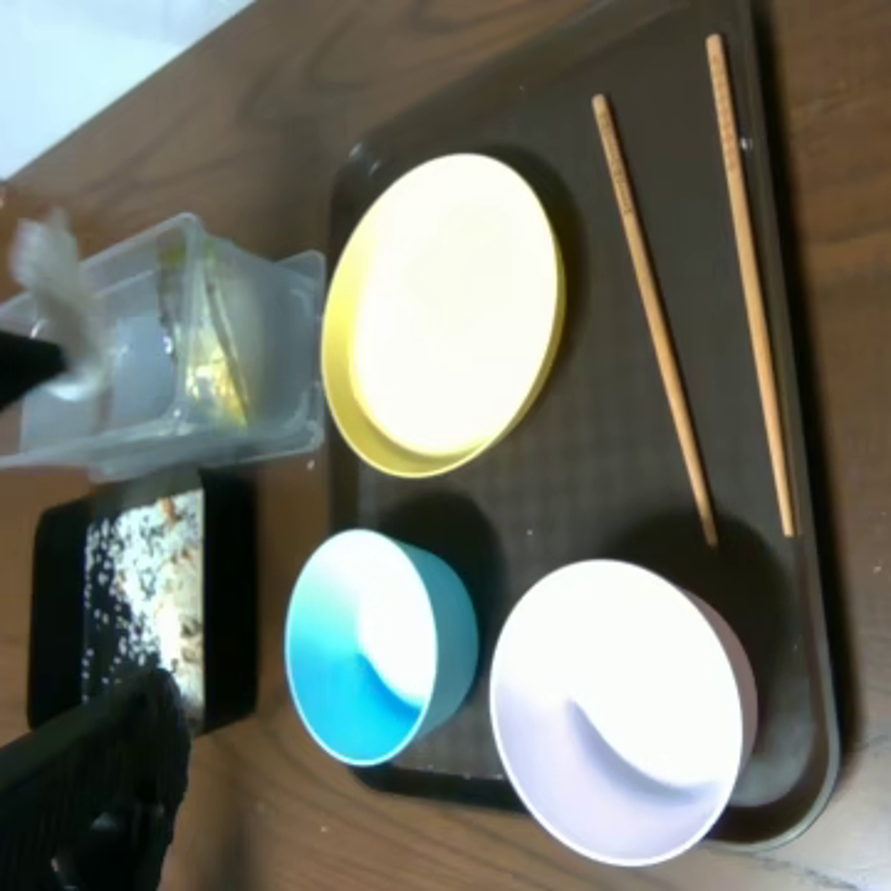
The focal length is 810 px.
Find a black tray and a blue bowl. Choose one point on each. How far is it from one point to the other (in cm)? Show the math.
Black tray: at (570, 496), depth: about 40.3 cm
Blue bowl: at (384, 634), depth: about 46.9 cm
Difference in the image plane: about 13.6 cm
Depth difference = 46.9 - 40.3 = 6.6 cm
Distance = sqrt(difference in the image plane^2 + depth difference^2) = sqrt(13.6^2 + 6.6^2) = 15.1 cm
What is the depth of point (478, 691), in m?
0.424
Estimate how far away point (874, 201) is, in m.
0.330
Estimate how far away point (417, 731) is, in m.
0.397
